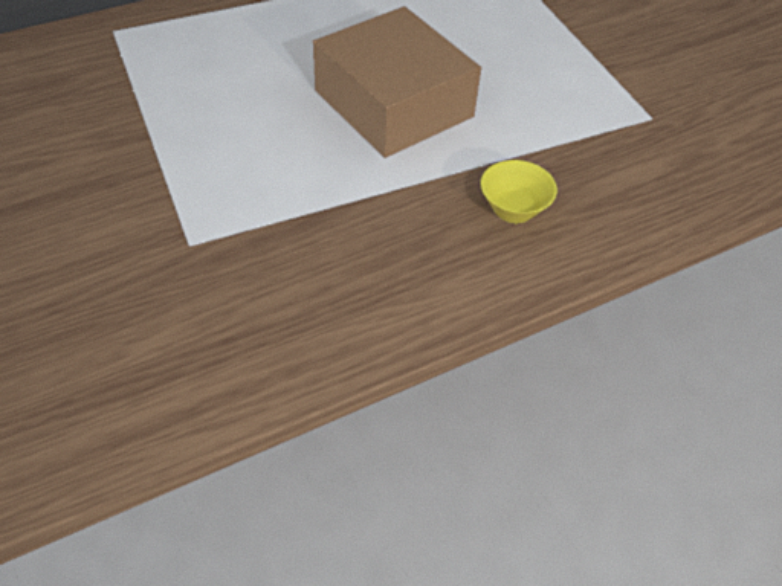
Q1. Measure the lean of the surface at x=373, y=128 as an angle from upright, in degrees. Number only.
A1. 0

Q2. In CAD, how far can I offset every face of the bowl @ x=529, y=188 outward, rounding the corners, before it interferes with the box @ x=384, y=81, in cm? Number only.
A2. 11.0

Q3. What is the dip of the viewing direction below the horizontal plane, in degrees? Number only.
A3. 52

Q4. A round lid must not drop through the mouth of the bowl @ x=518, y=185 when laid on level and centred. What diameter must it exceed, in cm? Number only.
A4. 8.2

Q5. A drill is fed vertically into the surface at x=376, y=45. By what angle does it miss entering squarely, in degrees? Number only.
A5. 0

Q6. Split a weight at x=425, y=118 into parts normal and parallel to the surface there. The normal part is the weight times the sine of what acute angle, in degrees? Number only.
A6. 0

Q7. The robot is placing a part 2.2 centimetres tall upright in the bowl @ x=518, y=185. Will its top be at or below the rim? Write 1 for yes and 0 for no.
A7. 1

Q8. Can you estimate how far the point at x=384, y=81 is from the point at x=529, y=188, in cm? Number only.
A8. 21.4

